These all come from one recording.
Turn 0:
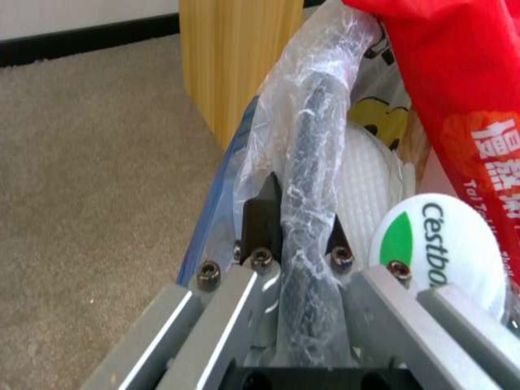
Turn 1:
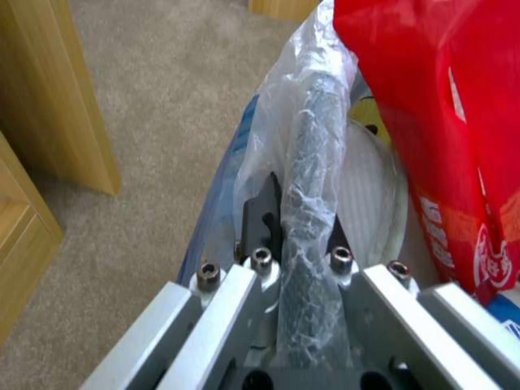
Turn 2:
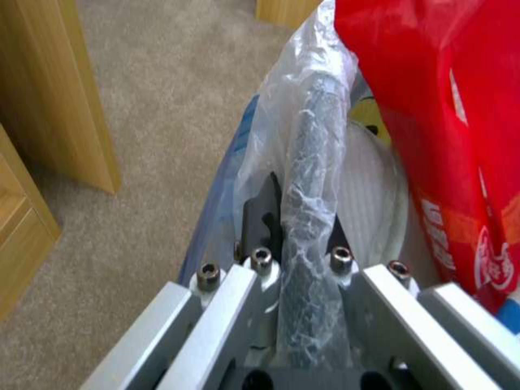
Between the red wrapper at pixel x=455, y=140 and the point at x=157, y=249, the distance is 0.45 metres.
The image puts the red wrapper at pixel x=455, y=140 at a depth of 0.11 metres.
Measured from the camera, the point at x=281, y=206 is 0.10 metres away.
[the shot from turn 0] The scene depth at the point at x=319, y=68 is 0.10 metres.
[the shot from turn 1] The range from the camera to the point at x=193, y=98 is 0.67 metres.
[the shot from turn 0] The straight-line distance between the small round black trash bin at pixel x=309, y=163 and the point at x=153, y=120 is 0.62 metres.
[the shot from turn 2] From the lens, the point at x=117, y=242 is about 0.46 metres away.
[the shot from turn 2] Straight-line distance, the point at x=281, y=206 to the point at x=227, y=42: 0.80 metres.
